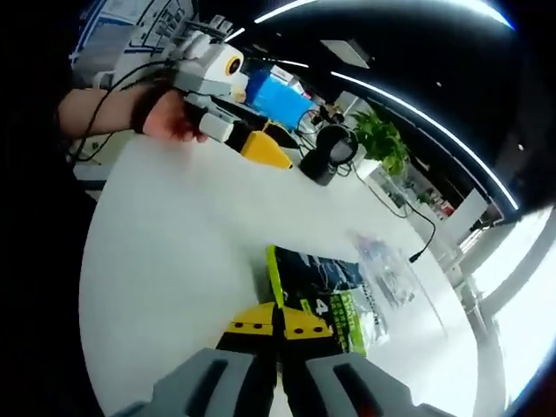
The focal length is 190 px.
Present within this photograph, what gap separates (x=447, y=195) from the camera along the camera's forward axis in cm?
371.8

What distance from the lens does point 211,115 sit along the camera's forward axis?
0.155 meters

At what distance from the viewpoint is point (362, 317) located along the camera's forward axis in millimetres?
163

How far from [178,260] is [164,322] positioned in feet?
0.165

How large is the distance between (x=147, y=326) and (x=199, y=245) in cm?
8.2

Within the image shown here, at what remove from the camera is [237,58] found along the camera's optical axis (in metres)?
0.161

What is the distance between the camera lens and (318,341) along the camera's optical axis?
2.60 inches

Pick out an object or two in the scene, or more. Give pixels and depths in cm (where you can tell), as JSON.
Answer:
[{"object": "black scanner-like stand", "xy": [327, 157], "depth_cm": 36.8}, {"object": "clear plastic bag", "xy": [386, 267]}, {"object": "white table", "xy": [179, 253], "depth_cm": 12.9}, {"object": "sheet goods", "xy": [322, 288], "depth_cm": 16.5}]

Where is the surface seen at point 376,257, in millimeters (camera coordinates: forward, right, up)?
(279, 167, -83)

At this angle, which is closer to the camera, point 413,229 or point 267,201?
point 267,201

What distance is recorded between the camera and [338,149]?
0.359 meters

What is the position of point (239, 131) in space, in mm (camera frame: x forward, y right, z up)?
(167, -37, 74)

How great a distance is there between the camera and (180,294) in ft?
0.351

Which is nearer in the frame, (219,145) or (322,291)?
(322,291)

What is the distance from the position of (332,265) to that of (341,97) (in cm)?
599.5

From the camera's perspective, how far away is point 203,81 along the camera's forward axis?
14.9cm

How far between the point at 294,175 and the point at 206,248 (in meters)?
0.253

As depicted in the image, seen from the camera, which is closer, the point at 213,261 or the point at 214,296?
the point at 214,296
